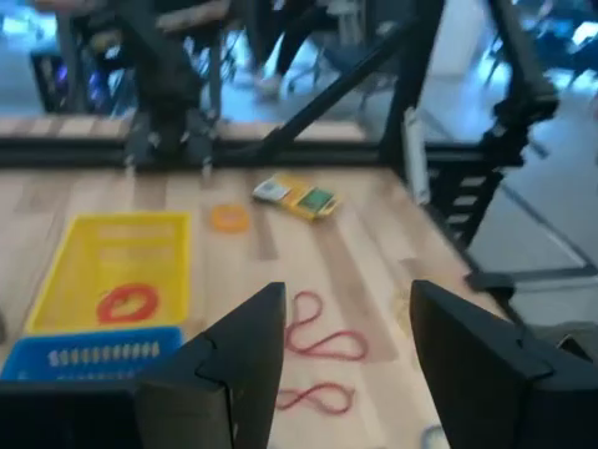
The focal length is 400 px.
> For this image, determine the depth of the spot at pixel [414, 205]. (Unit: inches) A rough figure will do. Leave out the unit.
24
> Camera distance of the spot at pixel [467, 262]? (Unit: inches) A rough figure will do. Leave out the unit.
20
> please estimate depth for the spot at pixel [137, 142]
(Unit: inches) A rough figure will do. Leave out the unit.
24
